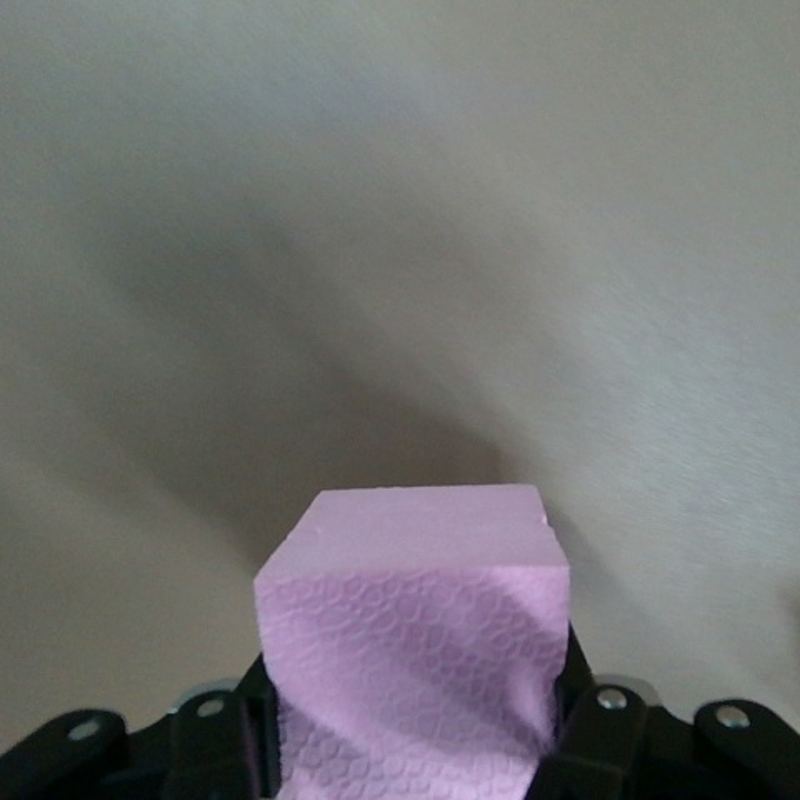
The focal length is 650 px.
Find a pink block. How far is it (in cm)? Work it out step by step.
Location: (412, 604)
Edge pixels: (262, 642), (565, 642)
Apparent size = 565 - 262 = 303 px
Real size ≈ 5.6 cm
Distance = focal length * real size / apparent size = 650 * 5.6 / 303 = 12.0 cm
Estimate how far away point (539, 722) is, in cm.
12.2
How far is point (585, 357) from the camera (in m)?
0.195
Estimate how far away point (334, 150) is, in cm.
18.9
